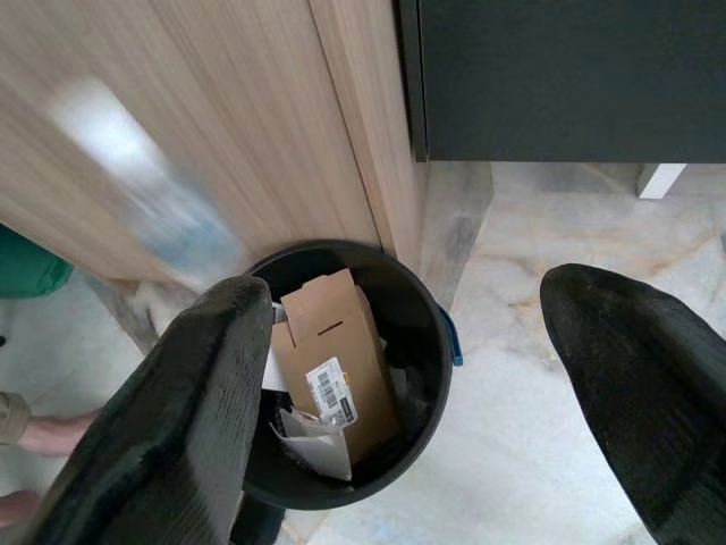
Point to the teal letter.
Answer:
Not in view.
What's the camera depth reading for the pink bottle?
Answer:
Pink bottle not found.
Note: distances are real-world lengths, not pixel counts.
I'd like to know the distance between pixel x=490, y=379 and pixel x=289, y=263.
Answer:
15.2 inches.
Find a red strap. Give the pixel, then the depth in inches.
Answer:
Not in the image.
